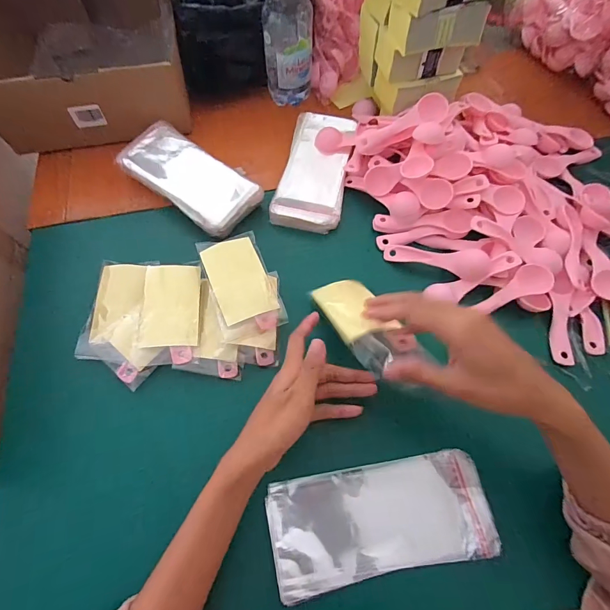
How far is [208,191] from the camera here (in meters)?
0.425

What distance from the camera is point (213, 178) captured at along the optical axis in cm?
43.3

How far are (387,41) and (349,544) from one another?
56.2 centimetres

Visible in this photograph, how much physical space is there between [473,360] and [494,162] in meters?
0.296

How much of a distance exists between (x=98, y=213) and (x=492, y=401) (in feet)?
1.591

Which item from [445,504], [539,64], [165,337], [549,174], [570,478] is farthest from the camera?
[539,64]

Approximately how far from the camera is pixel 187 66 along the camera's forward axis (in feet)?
1.695

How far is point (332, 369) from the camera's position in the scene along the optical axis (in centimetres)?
34.3

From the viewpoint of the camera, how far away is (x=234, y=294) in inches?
14.70

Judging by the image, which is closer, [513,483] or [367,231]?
[513,483]

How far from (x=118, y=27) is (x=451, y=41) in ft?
1.744

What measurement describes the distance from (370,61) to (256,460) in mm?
530

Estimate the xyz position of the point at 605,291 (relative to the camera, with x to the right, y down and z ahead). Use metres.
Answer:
(0.325, -0.015, 0.407)

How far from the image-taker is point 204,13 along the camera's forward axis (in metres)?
0.466

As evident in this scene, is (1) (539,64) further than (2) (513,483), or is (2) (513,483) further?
(1) (539,64)

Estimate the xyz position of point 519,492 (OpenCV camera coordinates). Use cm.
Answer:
(21.0, 18.5, 37.2)

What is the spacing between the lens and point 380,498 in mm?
331

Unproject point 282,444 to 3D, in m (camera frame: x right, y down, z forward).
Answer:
(-0.019, 0.107, 0.276)

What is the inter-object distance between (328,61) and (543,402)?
21.23 inches

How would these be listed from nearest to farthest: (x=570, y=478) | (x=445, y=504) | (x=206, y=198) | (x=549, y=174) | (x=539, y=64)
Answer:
(x=570, y=478) < (x=445, y=504) < (x=206, y=198) < (x=549, y=174) < (x=539, y=64)

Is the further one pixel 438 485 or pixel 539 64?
pixel 539 64

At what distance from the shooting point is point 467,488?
32.5 cm

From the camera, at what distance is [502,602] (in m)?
0.359
